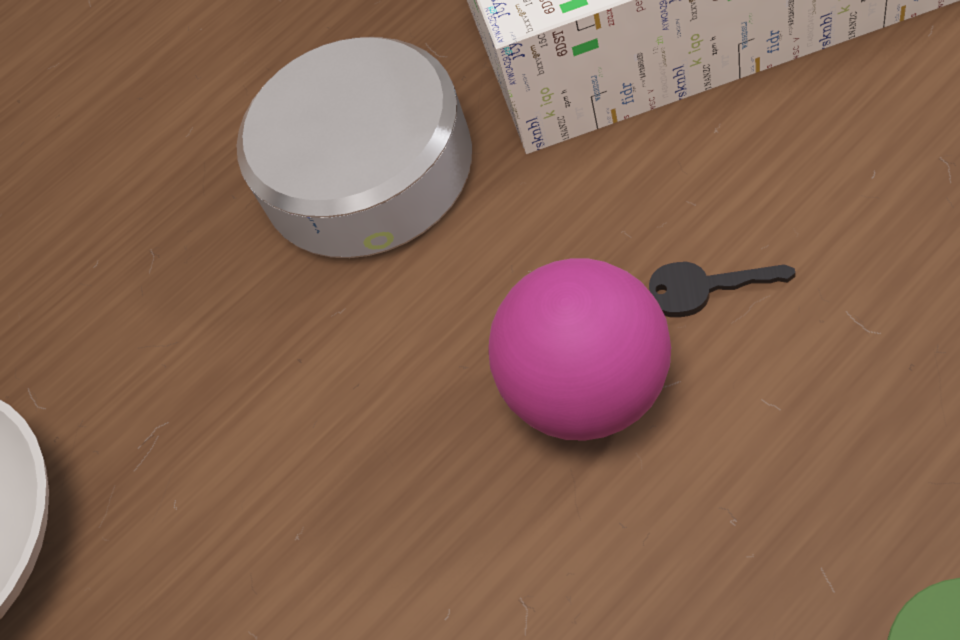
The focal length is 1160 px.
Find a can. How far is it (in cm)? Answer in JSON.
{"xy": [356, 147], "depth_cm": 41.7}
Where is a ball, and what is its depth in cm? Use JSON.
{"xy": [579, 349], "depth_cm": 33.4}
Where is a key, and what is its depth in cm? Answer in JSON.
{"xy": [697, 286], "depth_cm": 39.4}
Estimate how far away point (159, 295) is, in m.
0.447
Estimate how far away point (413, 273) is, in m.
0.427
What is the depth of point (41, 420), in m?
0.429
